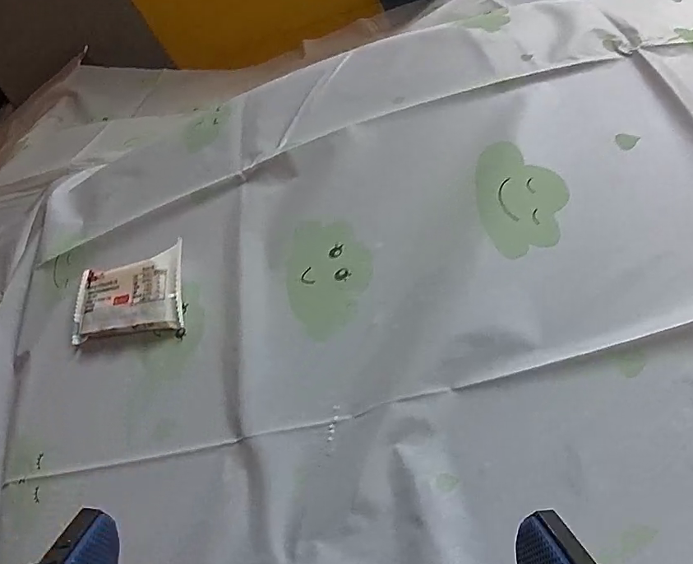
How far is point (382, 159) from point (417, 248)? Give it in centimetres. Round it.
Answer: 6 centimetres
Point (418, 134) is how far from the camera? Give it in centimetres. Round it.
Answer: 27 centimetres
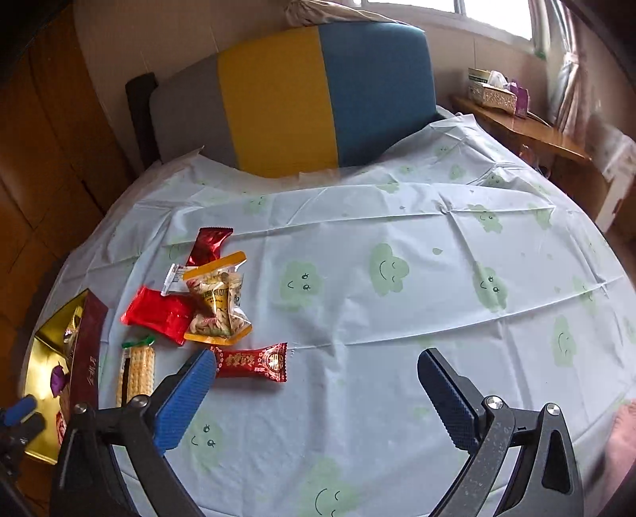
How far is point (136, 368) from point (385, 190)? Give it in centimetres. Round it.
Answer: 41 centimetres
Point (328, 334) is how far from the camera? Give it in centimetres. Round it.
Answer: 23 centimetres
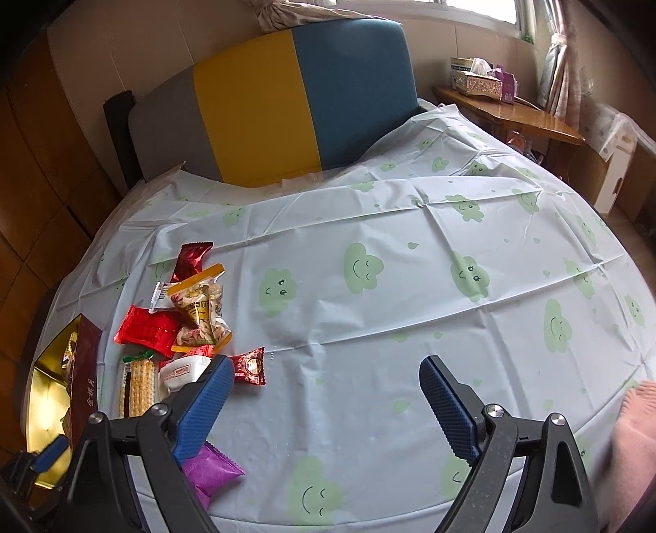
How far is point (390, 127) from point (218, 146)? Give it in centimetres. Round it.
Answer: 61 centimetres
Point (177, 408) is how far from the camera? Give it in centimetres. Round it.
Answer: 7 centimetres
